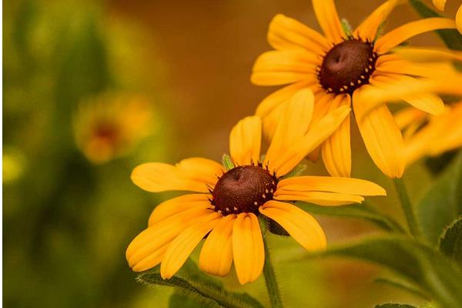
Q: Please tell me the depth of the yellow flower @ (242, 198) as seen from the camera. A rough figure will do.
A: Approx. 28 centimeters
Q: what depth is the green leaf @ (354, 213) at
A rough figure will do.
A: Approx. 29 centimeters
Q: What's the range from the camera to the yellow petal @ (331, 185)? A rough figure will do.
A: Approx. 27 centimeters
